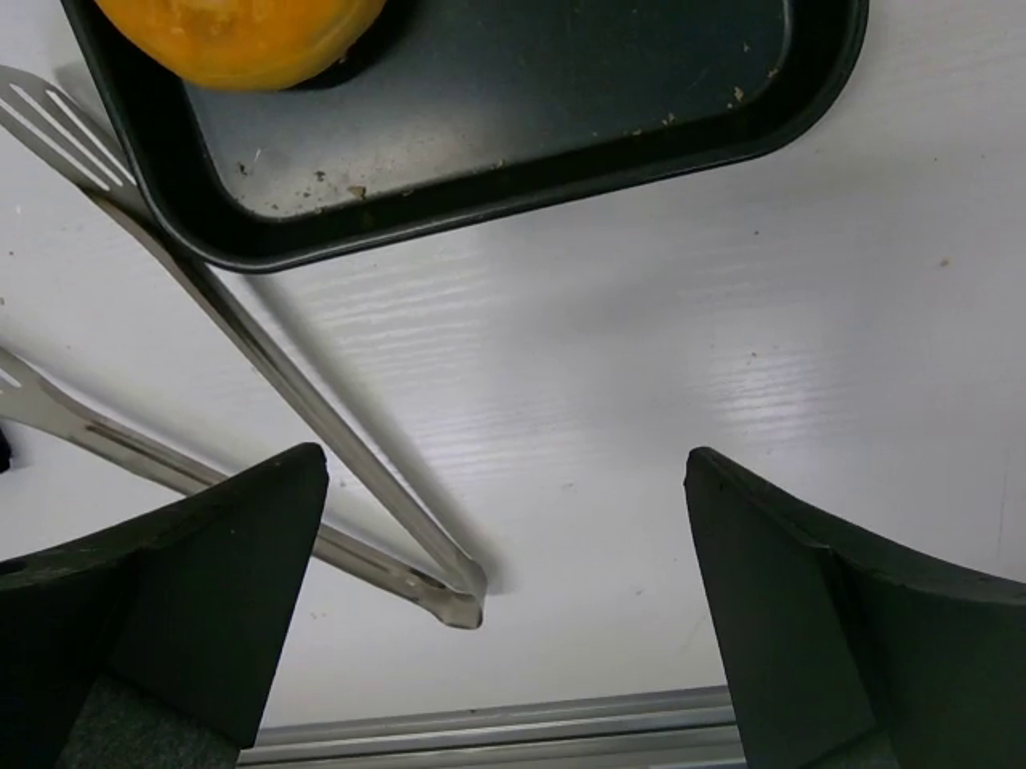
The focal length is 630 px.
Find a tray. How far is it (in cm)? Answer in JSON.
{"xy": [529, 161], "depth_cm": 22.2}
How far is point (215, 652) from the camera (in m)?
0.099
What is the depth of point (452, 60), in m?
0.214
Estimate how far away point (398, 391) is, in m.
0.259
